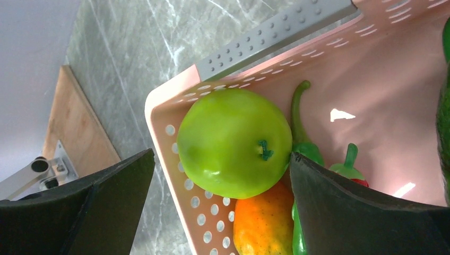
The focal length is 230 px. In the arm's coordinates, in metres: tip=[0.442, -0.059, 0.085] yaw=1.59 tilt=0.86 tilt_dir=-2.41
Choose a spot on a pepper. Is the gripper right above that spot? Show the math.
Pepper: pixel (303, 147)
Where the gripper would land: (220, 155)
Offset right in the image: about 0.038 m
Offset up in the image: about 0.000 m
Image right, in the arm's axes = (cos(yaw), sin(yaw)) = (cos(1.59), sin(1.59)) = (-0.019, 1.000)
Image up, in the arm's axes = (-sin(yaw), cos(yaw)) = (-1.000, -0.019)
Move = offset right * image right + offset up * image up = 0.038 * (-0.019, 1.000) + 0.000 * (-1.000, -0.019) = (-0.001, 0.038) m
Target = tip + move = (0.442, -0.059) + (-0.001, 0.038) = (0.441, -0.021) m
Distance to move = sqrt((-0.001)^2 + 0.038^2) = 0.038 m
Lined up (within 0.02 m)? 0.038 >= 0.02, so no
